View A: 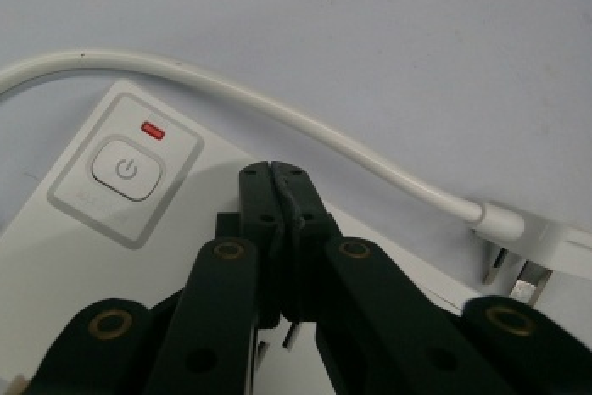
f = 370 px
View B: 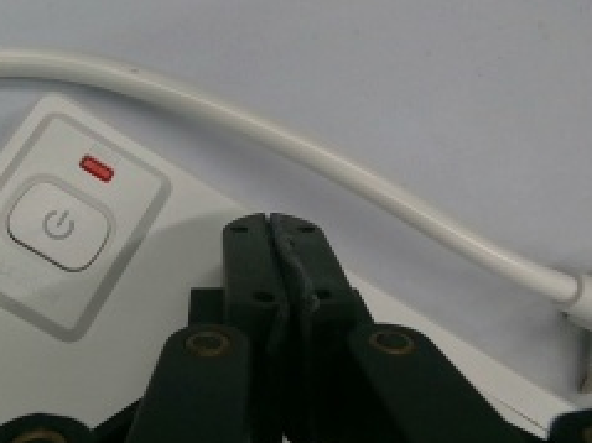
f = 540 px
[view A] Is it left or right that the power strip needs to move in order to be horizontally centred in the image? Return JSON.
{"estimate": "right"}
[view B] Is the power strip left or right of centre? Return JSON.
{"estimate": "left"}
